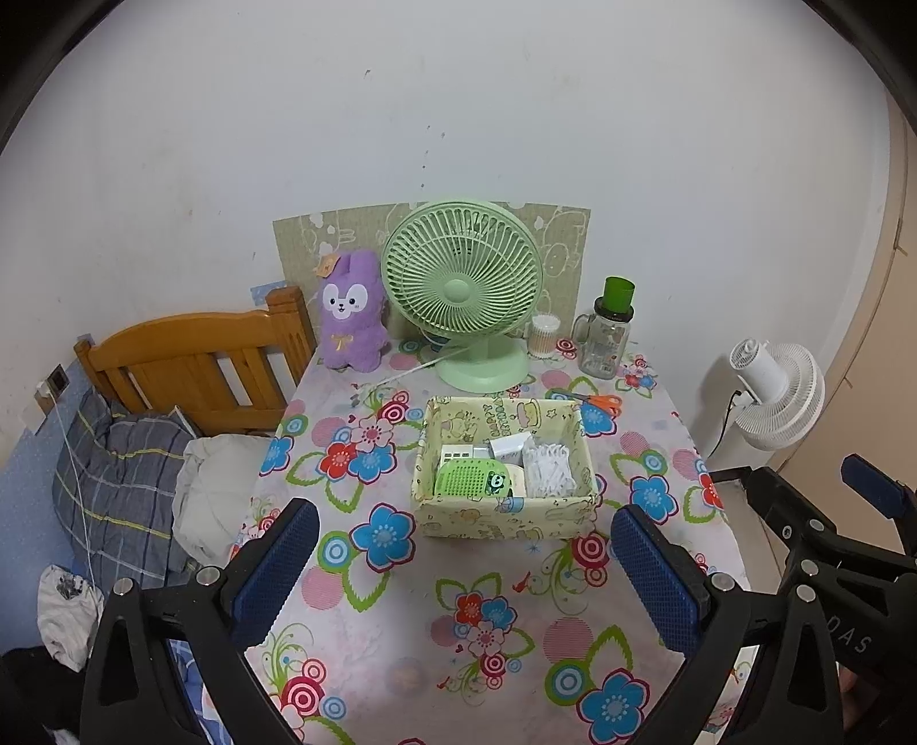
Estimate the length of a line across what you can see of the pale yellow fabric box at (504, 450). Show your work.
Actual size ≈ 17.5 cm
Edges: (504, 538), (505, 398)
Apparent size = √((505 − 504)² + (538 − 398)²) = 140 px
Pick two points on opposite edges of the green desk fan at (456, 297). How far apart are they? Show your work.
Actual size ≈ 21.2 cm
Edges: (388, 297), (539, 297)
Apparent size = 539 − 388 = 151 px
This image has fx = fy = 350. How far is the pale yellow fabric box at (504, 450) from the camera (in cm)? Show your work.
Distance = focal length × actual size / apparent size = 350 × 17.5 / 140 = 43.8 cm
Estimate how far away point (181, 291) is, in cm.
60.7
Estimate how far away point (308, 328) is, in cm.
68.3
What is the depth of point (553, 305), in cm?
68.6
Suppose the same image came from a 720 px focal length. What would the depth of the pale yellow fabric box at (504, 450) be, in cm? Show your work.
Distance = focal length × actual size / apparent size = 720 × 17.5 / 140 = 90.0 cm
